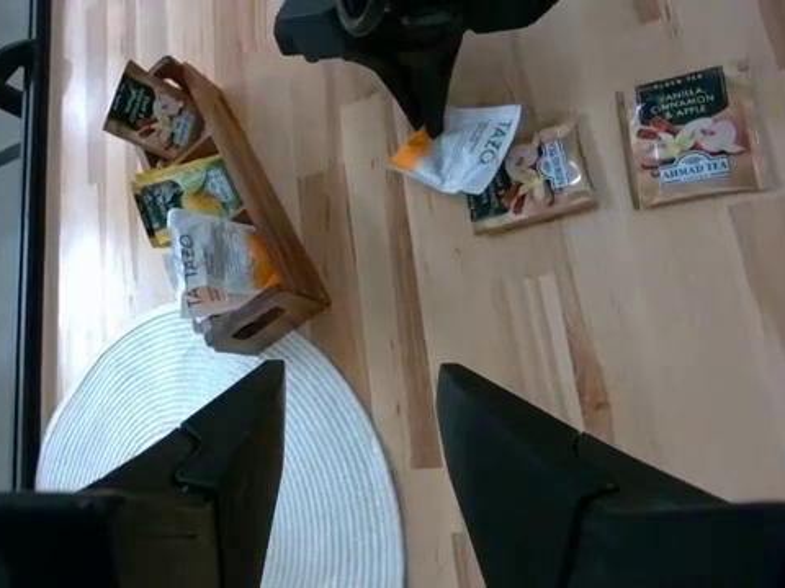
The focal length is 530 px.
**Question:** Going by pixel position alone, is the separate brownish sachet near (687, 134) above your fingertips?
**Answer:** yes

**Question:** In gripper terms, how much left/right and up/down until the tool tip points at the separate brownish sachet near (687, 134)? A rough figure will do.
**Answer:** 20 cm right / 4 cm up

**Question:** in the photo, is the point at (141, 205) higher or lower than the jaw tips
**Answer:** higher

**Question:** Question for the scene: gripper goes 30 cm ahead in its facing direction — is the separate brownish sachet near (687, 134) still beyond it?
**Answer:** no

